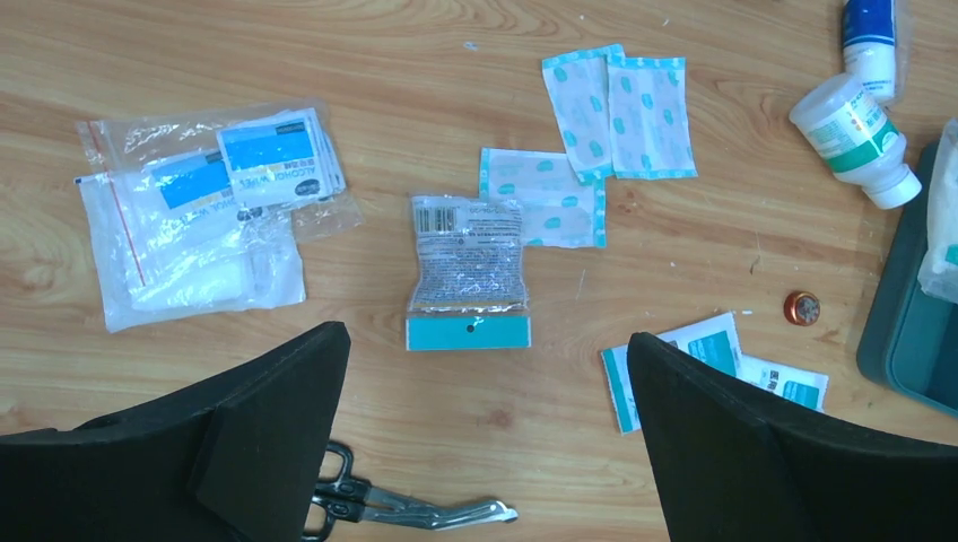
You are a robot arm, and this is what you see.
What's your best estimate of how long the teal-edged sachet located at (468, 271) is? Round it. ~9 cm.
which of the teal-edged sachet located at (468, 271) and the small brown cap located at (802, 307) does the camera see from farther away The small brown cap.
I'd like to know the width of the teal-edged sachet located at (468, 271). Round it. ~7 cm.
